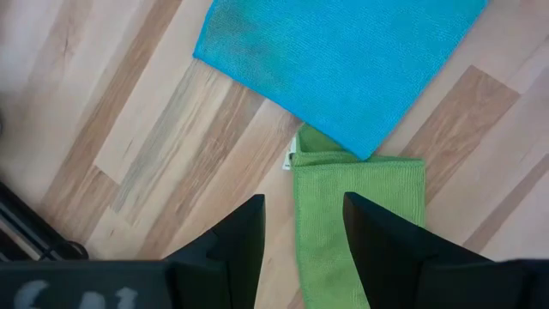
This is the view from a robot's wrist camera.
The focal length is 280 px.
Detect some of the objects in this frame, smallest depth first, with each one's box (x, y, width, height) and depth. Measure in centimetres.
- blue cloth: [194, 0, 293, 159], 24.5 cm
- green cloth: [291, 125, 134, 184], 24.6 cm

